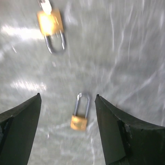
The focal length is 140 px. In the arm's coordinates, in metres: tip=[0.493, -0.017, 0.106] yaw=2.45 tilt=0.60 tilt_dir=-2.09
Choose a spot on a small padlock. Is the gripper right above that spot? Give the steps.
Small padlock: at (79, 120)
Where the gripper would land: (76, 76)
Error right in the image: about 0.009 m
Error up in the image: about -0.082 m
Image right, in the arm's axes = (cos(yaw), sin(yaw)) = (cos(2.45), sin(2.45)) = (-0.770, 0.638)
Image up, in the arm's axes = (-sin(yaw), cos(yaw)) = (-0.638, -0.770)
Move = error right * image right + error up * image up = 0.009 * (-0.770, 0.638) + (-0.082) * (-0.638, -0.770) = (0.045, 0.069) m
Target = tip + move = (0.493, -0.017) + (0.045, 0.069) = (0.538, 0.052) m
Length of the move = sqrt(0.045^2 + 0.069^2) = 0.082 m
Lined up (within 0.02 m)? 0.082 >= 0.02, so no
